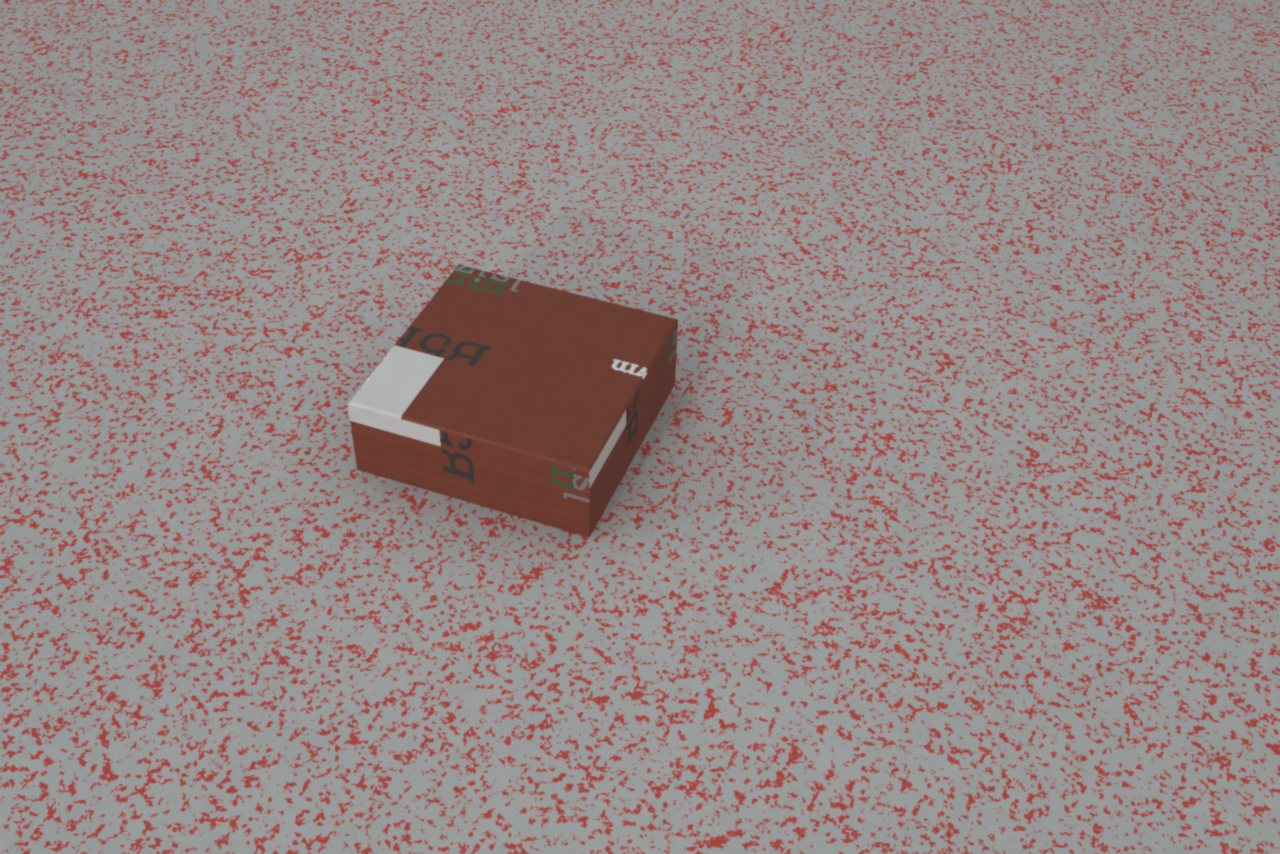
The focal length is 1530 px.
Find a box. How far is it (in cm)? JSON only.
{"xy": [516, 398], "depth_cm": 46.1}
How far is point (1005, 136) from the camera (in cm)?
63.3
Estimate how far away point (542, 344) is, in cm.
48.0
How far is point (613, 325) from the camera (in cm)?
48.8
